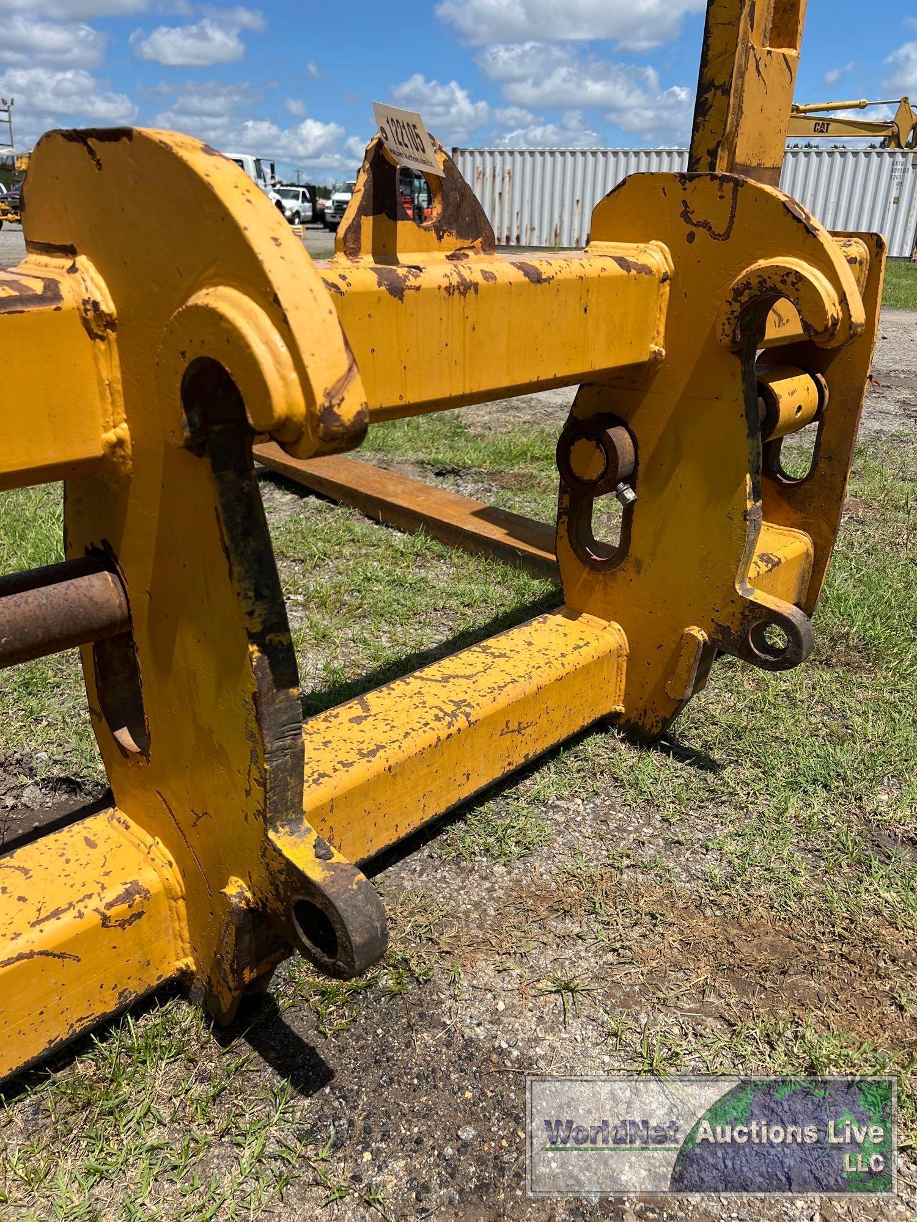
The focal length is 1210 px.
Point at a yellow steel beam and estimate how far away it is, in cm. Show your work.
Position in the image: (495, 321)
Edge pixels: (348, 336), (664, 304)
Span in the image = √((664 - 348)² + (336 - 304)²) = 318 px
True span ≈ 44.0 cm
Depth = focal length · true span / span in the image = 1210 · 44.0 / 318 = 167.4 cm
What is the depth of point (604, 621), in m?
2.213
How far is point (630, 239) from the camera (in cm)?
198.0
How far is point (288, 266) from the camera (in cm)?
116.2
